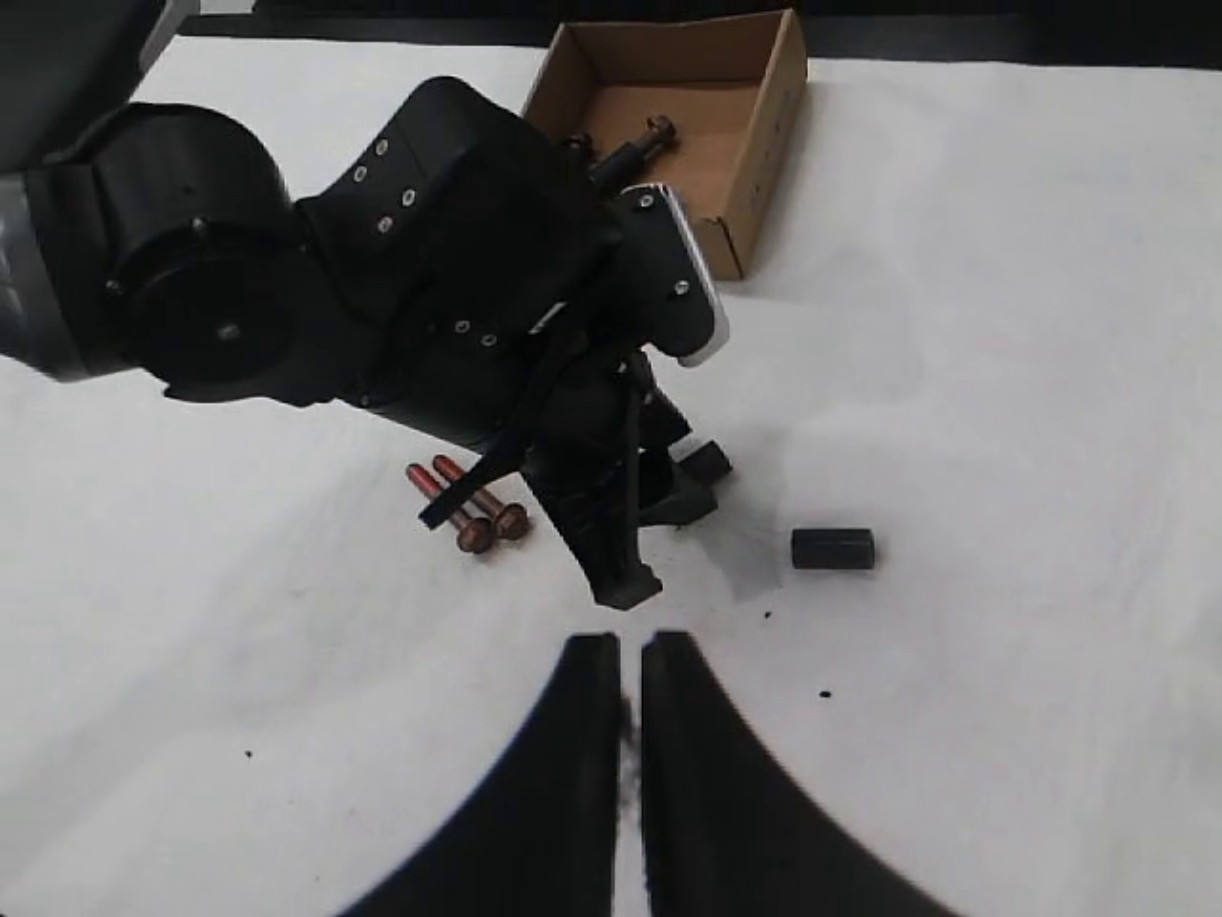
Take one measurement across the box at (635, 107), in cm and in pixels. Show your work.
Physical size ≈ 15.3 cm
Edges: (537, 76), (781, 153)
Size in pixels = sqrt((781 - 537)^2 + (153 - 76)^2) = 256 px
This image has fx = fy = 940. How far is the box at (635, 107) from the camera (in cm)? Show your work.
Distance from the camera = focal length * physical size / size in pixels = 940 * 15.3 / 256 = 56.2 cm
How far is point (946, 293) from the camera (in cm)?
46.9
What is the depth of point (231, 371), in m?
0.251
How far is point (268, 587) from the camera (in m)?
0.512
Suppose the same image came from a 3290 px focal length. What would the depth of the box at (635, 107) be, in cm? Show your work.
Distance from the camera = focal length * physical size / size in pixels = 3290 * 15.3 / 256 = 196.6 cm
